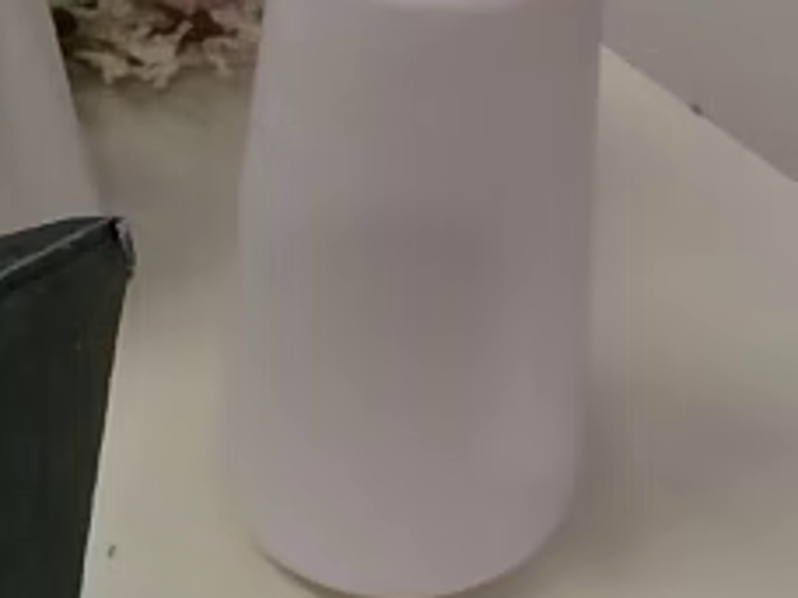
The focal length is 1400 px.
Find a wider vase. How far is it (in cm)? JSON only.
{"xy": [418, 159], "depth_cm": 22.8}
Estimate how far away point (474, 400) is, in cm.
25.1
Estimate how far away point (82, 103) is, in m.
0.412
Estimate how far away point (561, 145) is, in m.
0.238
